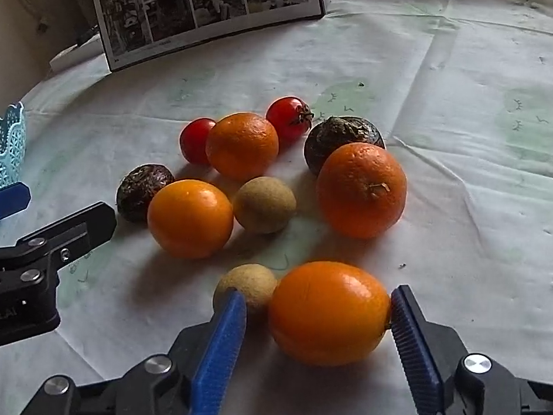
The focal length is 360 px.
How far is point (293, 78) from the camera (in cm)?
26.4
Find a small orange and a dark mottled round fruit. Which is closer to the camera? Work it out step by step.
Small orange: pixel (189, 214), depth: about 15.1 cm
Dark mottled round fruit: pixel (338, 132), depth: about 17.5 cm
Comparison: 15.1 < 17.5
Closer: small orange
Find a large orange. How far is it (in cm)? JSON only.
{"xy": [328, 312], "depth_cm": 10.6}
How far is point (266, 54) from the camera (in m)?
0.305
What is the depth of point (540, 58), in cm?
22.6
